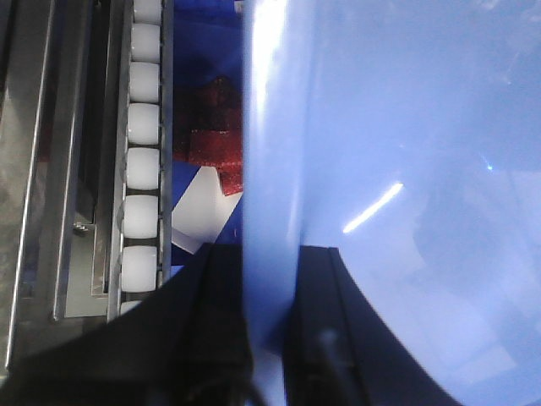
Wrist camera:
(1) Not the pixel distance, the real one: how far is the spot at pixel [120, 186] from the spot at pixel [481, 273]? Roughly is fine.
Solution: 0.23 meters
(2) So how far away from us is the spot at pixel [523, 176] in this picture? Roughly is fine.
Solution: 0.18 meters
(3) What is the depth value of the spot at pixel [440, 96]? Roughly is fine.
Solution: 0.17 meters
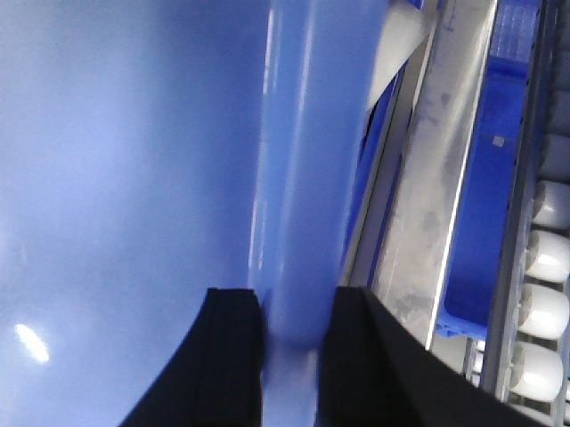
(4) Not the pixel distance, the real one: how far is the spot at pixel [544, 63] from the spot at pixel [4, 191]? Roughly is fine.
Solution: 0.37 meters
(5) So how far away from us is the spot at pixel [310, 195] in this picture? Roughly is fine.
Solution: 0.08 meters
(6) What is the depth value of the spot at pixel [433, 158]? Roughly is fine.
Solution: 0.27 meters
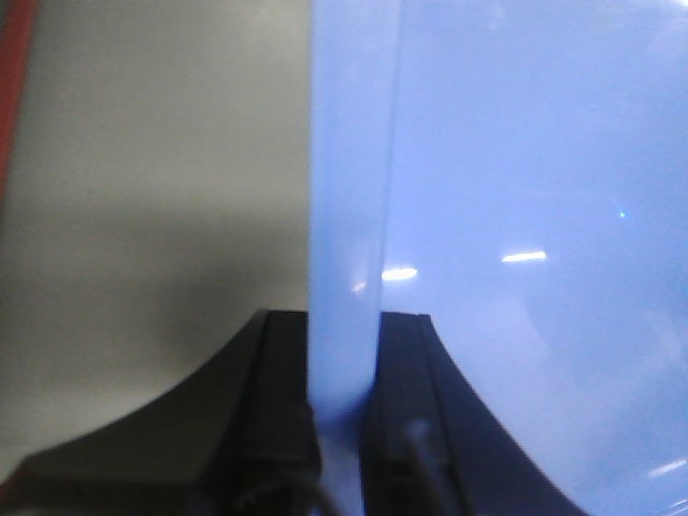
(7) Not the pixel distance, the real one: how far is the spot at pixel [589, 282] from the spot at pixel [331, 368]? Roughly is fine.
Solution: 0.15 meters
(8) So how far away from us is the spot at pixel [661, 25] in this picture? Roughly is fine.
Solution: 0.19 meters
(9) What is the depth value of the spot at pixel [589, 282]? Roughly is fine.
Solution: 0.20 meters
